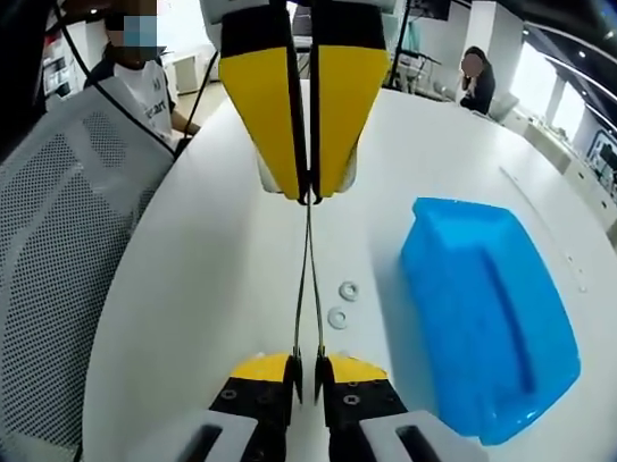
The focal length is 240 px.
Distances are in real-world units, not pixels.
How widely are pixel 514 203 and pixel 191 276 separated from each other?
1.433ft

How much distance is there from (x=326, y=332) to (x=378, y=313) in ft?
0.129

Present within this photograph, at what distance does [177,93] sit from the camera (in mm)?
3060

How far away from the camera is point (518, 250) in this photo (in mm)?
155

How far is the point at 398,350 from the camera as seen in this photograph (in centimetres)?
13.6

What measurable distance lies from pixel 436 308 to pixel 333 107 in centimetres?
13.2

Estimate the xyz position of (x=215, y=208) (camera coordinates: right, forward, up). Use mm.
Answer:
(-89, 219, 23)

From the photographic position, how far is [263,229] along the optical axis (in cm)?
20.3

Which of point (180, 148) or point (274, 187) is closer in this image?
point (274, 187)

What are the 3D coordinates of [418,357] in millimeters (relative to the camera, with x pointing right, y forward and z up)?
(74, 132, -83)

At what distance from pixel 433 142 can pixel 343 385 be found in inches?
17.10

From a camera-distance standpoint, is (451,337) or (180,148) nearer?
(451,337)

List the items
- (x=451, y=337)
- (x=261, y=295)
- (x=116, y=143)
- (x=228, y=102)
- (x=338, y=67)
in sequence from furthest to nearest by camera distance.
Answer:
(x=228, y=102), (x=116, y=143), (x=261, y=295), (x=451, y=337), (x=338, y=67)

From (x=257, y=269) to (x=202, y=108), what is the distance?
3130 mm

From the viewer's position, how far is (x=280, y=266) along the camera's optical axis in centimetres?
17.8

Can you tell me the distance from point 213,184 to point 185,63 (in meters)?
4.079

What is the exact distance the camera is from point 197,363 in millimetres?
122

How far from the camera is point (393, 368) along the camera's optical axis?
5.00 inches

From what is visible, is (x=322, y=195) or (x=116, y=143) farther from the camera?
(x=116, y=143)

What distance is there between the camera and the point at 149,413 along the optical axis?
0.299ft

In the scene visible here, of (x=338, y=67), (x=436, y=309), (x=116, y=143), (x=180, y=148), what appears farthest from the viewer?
(x=180, y=148)

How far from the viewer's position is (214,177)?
0.835ft

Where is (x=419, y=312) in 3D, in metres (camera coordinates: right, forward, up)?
(0.080, 0.152, -0.058)
